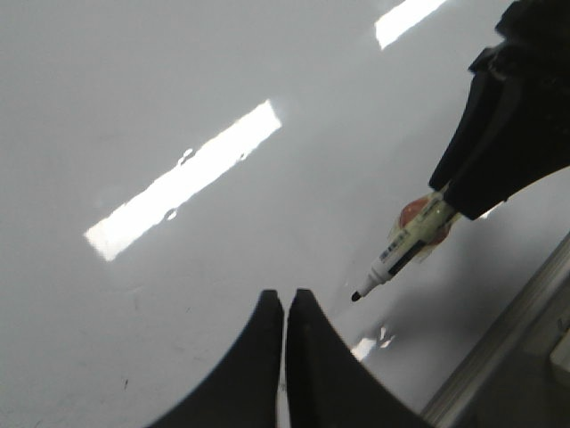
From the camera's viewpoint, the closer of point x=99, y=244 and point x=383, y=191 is point x=99, y=244.
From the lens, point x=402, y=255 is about 251 mm away.
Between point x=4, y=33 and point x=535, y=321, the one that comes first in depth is point x=535, y=321.
